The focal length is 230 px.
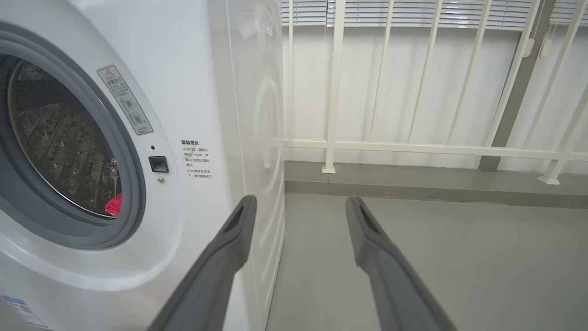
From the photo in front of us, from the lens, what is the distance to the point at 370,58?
1172mm

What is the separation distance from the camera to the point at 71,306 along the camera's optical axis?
17.88 inches

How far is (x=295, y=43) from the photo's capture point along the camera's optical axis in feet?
3.813

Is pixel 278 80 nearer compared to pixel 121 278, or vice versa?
pixel 121 278

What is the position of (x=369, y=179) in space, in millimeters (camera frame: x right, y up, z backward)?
(412, 25, -1224)

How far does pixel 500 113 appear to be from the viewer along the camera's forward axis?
3.663 ft

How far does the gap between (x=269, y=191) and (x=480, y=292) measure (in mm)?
722

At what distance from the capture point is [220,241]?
0.266 ft

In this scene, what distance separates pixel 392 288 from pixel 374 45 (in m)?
1.370

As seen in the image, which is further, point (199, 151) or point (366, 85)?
point (366, 85)

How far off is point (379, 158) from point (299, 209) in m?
0.660

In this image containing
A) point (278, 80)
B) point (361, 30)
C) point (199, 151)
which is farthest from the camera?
point (361, 30)

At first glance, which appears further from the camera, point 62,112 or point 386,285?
point 62,112

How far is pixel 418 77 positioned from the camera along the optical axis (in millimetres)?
1176

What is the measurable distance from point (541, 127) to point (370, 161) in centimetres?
87.2

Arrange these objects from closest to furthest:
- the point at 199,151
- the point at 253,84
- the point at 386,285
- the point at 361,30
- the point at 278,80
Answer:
the point at 386,285 < the point at 199,151 < the point at 253,84 < the point at 278,80 < the point at 361,30

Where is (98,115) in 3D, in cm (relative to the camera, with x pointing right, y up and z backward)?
(-24.4, 8.7, -27.7)

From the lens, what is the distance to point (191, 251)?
34.0cm

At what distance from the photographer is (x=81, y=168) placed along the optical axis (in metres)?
0.615

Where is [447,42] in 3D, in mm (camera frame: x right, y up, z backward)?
(777, 716, -1107)

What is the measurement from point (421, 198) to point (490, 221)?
301 mm

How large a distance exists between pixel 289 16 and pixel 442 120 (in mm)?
991

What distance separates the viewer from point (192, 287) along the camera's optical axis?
0.064 meters
